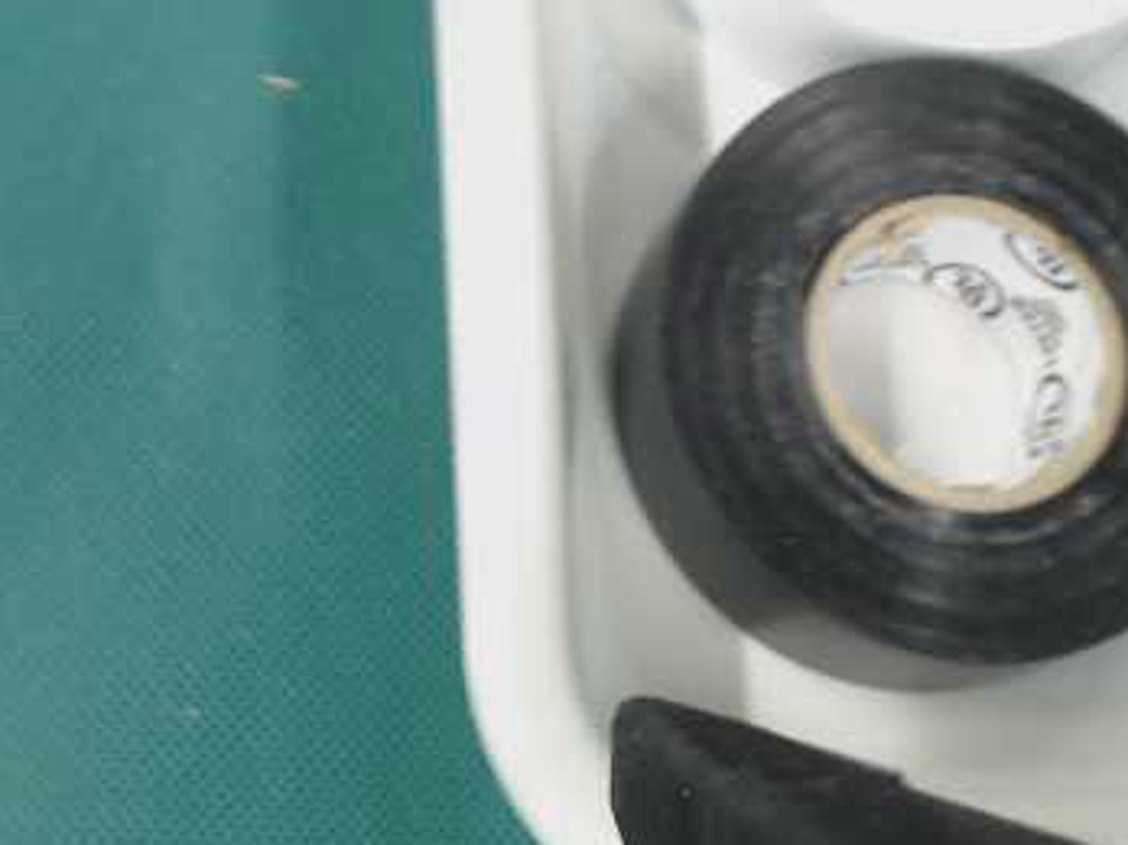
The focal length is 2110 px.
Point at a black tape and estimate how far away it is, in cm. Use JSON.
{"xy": [869, 583], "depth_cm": 22.8}
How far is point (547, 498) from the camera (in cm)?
20.2
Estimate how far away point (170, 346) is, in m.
0.246
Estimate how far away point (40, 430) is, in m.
0.242
